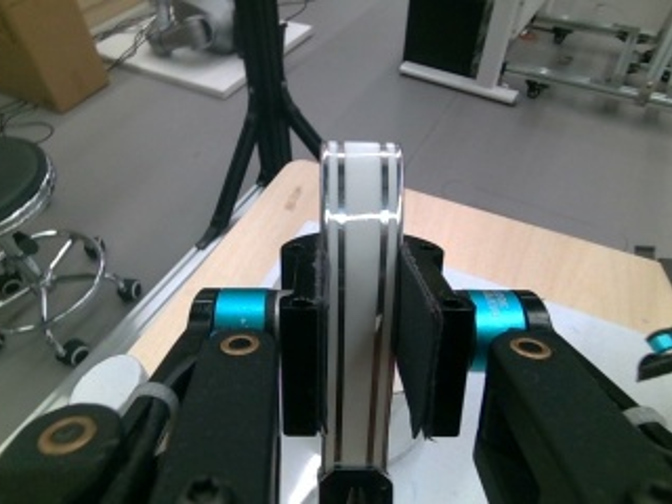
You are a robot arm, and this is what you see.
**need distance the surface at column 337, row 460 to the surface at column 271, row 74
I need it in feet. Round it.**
around 4 feet

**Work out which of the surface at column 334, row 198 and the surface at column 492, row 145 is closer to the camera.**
the surface at column 334, row 198

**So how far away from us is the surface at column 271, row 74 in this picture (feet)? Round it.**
around 4 feet

